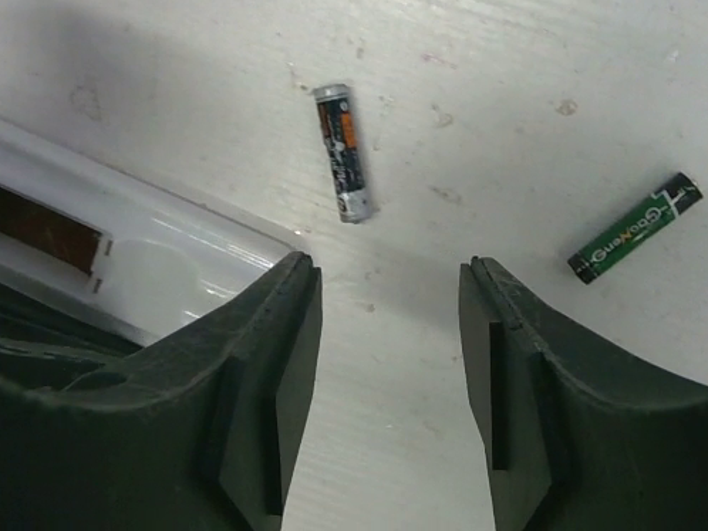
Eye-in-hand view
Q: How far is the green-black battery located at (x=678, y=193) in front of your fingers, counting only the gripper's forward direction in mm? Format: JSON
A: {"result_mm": 30}
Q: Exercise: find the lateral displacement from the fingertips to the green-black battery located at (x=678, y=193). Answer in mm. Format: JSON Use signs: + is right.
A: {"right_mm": 83}
